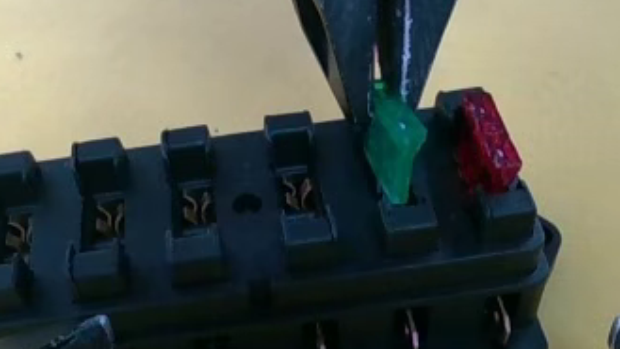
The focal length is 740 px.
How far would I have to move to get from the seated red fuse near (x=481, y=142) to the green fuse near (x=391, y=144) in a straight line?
1.5 cm.
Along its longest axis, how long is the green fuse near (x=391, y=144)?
1.6 cm.
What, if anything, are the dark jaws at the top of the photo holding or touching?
They are gripping the green fuse.
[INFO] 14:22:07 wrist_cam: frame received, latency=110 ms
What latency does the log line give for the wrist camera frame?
The log line gives a latency of 110 ms.
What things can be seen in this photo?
Black fuse box, green fuse, red fuse, metal jaws, yellowish surface
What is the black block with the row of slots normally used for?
Holding electrical fuses
